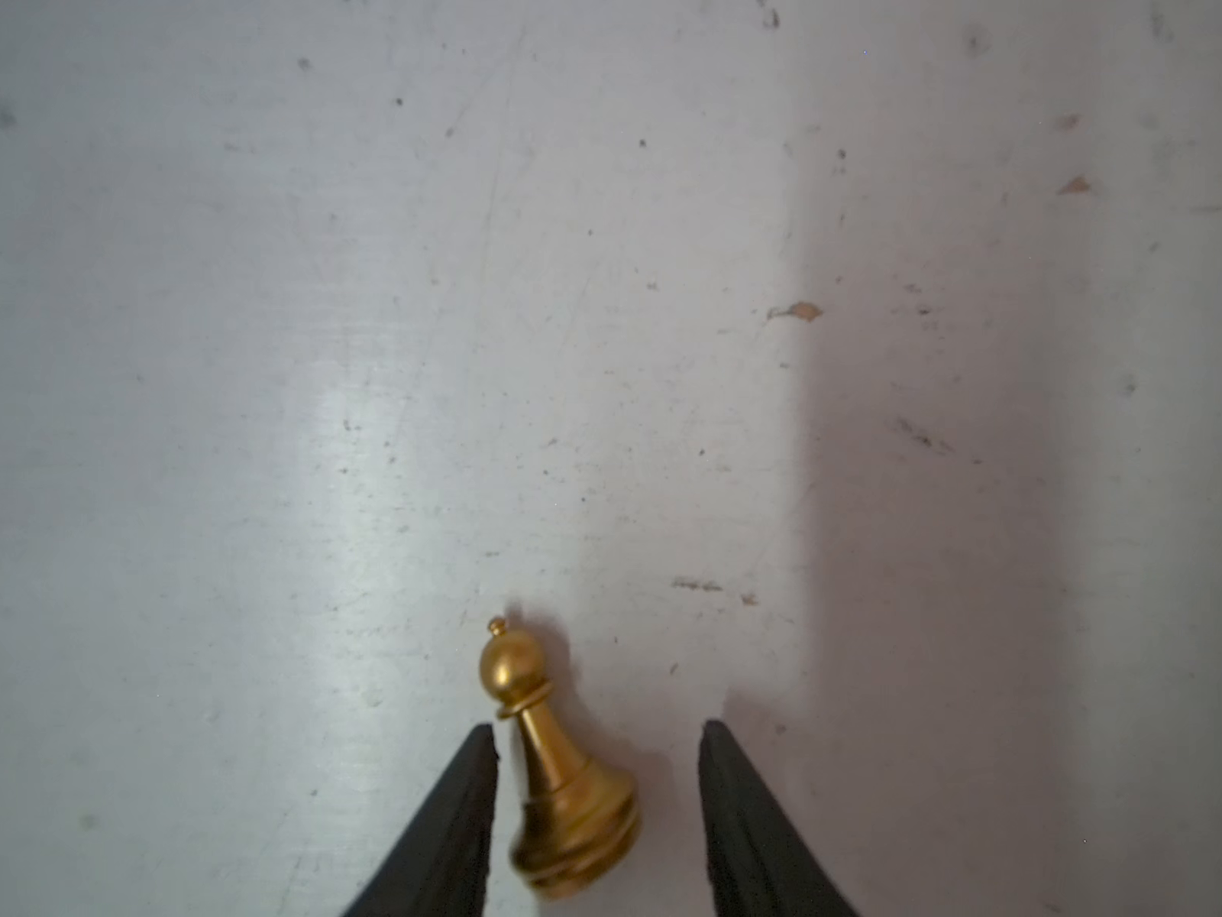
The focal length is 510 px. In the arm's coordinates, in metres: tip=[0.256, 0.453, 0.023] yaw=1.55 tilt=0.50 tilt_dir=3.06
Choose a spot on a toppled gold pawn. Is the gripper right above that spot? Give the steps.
Toppled gold pawn: pixel (583, 823)
Where the gripper would land: (603, 718)
Offset right in the image ≈ -0.004 m
Offset up in the image ≈ -0.010 m
Image right, in the arm's axes = (cos(yaw), sin(yaw)) = (cos(1.55), sin(1.55)) = (0.021, 1.000)
Image up, in the arm's axes = (-sin(yaw), cos(yaw)) = (-1.000, 0.021)
Move = offset right * image right + offset up * image up = -0.004 * (0.021, 1.000) + (-0.010) * (-1.000, 0.021) = (0.010, -0.004) m
Goal = tip + move = (0.256, 0.453) + (0.010, -0.004) = (0.266, 0.449) m
Distance to move = sqrt(0.010^2 + (-0.004)^2) = 0.011 m
Lined up (within 0.02 m)? 0.011 < 0.02, so yes
